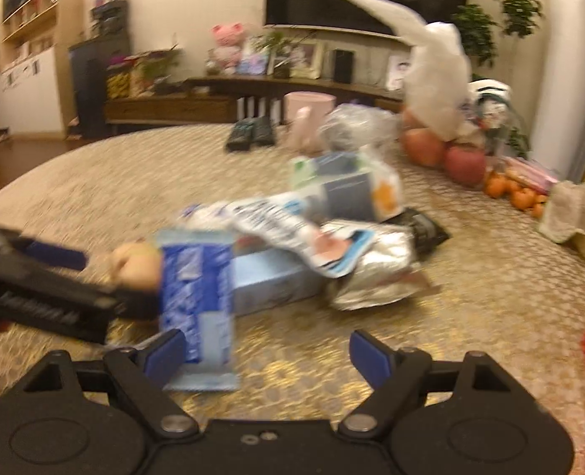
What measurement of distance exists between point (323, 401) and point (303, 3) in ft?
6.76

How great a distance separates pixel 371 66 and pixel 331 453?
80.48 inches

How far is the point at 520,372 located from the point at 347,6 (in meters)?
1.97

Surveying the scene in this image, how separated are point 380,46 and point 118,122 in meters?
1.99

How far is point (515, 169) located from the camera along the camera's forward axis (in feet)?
1.59

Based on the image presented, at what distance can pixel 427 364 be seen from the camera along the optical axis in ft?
0.27

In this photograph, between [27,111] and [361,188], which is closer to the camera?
[361,188]

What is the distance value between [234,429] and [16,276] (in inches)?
4.29

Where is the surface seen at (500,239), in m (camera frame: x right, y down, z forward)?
(0.277, -0.003, 0.348)

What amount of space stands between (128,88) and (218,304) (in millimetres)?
2555

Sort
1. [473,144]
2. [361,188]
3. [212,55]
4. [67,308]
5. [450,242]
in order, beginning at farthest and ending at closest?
[212,55]
[473,144]
[450,242]
[361,188]
[67,308]

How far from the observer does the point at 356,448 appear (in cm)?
4.8

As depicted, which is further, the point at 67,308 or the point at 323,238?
the point at 323,238

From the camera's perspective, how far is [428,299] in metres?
0.25

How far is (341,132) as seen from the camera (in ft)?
1.51

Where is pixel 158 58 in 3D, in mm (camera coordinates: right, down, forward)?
(-965, -1367, 1904)

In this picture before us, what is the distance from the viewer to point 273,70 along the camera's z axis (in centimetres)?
168.5

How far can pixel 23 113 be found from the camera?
239.2 centimetres

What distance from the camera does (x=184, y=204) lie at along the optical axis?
351 mm

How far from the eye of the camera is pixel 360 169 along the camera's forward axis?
0.28 m

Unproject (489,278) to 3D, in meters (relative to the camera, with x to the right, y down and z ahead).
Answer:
(0.207, 0.039, 0.276)

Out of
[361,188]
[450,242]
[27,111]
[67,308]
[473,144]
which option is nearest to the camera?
[67,308]
